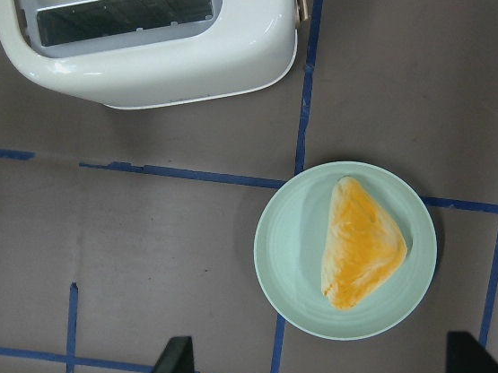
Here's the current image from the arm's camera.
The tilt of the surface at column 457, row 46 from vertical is 90 degrees.
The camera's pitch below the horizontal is 81 degrees.
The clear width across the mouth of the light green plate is 0.190m.
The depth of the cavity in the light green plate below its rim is 0.014m.
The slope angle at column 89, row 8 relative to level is 79 degrees.
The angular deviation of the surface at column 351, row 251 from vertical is 83 degrees.
